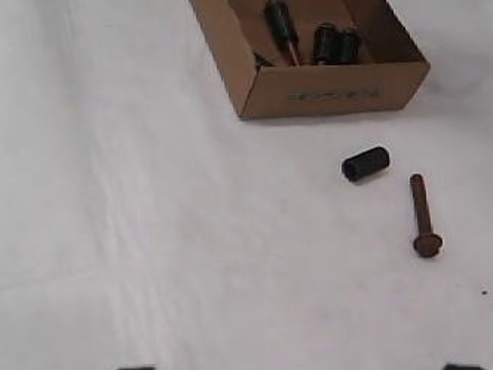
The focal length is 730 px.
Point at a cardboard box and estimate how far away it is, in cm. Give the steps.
Location: (327, 92)
Opposite edges: (200, 26), (397, 17)
Apparent size = √((397 − 200)² + (26 − 17)²) = 197 px
Actual size ≈ 16.4 cm
Depth = focal length × actual size ÷ apparent size = 730 × 16.4 ÷ 197 = 60.8 cm
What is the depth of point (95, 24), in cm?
55.9
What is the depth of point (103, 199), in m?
0.475
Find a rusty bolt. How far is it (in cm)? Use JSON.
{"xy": [422, 213], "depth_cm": 54.7}
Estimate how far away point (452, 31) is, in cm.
70.2
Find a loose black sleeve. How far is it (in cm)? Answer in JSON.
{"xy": [364, 167], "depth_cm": 54.7}
